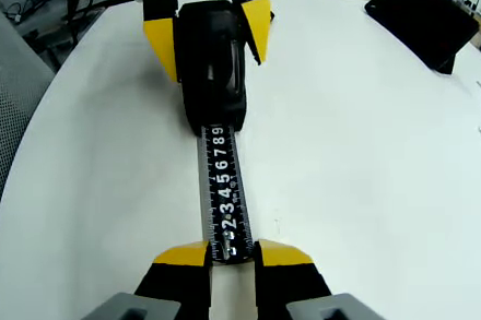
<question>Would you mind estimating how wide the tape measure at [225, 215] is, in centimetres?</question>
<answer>about 2.4 cm</answer>
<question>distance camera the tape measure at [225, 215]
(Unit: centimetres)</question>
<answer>about 12.7 cm</answer>
